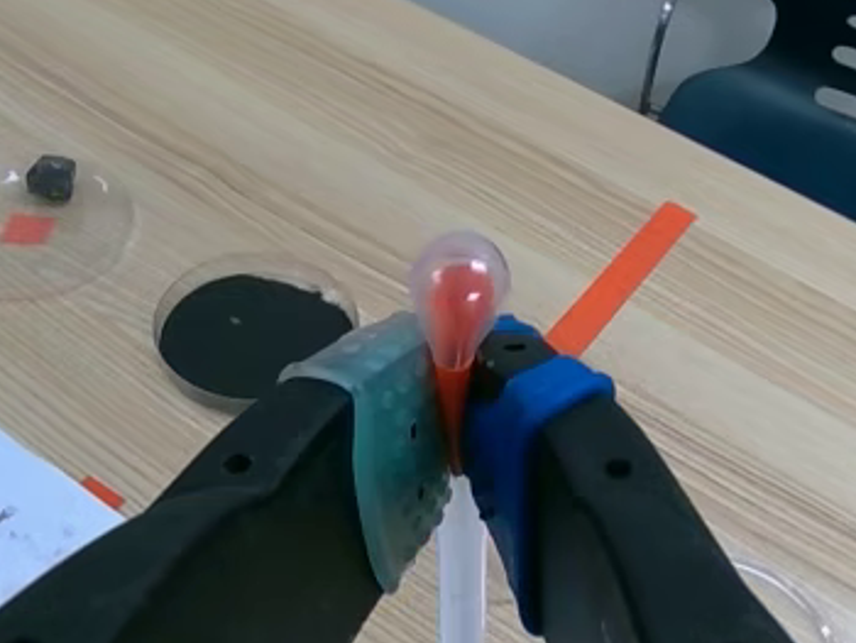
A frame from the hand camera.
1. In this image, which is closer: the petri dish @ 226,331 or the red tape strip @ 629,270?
The petri dish.
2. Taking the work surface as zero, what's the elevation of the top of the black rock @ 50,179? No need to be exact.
Approximately 21 millimeters.
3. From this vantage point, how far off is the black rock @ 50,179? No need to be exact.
Approximately 456 millimeters.
